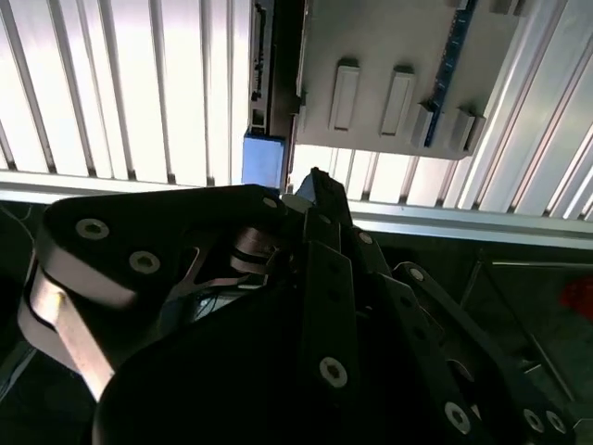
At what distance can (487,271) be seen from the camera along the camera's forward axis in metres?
1.25

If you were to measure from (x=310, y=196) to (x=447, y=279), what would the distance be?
146.5 cm

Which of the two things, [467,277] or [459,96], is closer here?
[459,96]

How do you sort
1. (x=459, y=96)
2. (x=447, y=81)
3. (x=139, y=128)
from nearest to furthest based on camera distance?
(x=447, y=81), (x=459, y=96), (x=139, y=128)

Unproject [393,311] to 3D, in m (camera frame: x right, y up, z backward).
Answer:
(0.024, -0.023, -0.092)

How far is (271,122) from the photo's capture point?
0.596 feet

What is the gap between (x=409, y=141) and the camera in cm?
33.5

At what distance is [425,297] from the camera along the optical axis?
11.6 cm

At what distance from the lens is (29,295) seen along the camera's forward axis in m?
0.09

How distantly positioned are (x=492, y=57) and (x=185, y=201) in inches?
11.92

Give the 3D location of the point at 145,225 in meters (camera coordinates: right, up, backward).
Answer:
(-0.035, -0.001, -0.085)

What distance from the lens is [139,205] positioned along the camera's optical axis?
9.0 cm

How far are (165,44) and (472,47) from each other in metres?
0.25

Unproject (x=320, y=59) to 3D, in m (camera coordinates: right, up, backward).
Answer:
(0.020, 0.130, -0.299)

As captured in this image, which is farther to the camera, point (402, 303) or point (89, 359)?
point (402, 303)

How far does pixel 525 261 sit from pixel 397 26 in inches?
46.48

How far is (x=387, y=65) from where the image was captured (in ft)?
0.98

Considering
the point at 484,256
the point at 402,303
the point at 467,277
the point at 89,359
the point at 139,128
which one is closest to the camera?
the point at 89,359

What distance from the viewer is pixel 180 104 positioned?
0.33 metres

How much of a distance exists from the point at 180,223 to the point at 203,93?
0.26 meters

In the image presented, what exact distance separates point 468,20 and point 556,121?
144 mm

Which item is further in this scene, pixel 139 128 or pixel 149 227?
pixel 139 128

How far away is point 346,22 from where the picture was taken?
0.28m
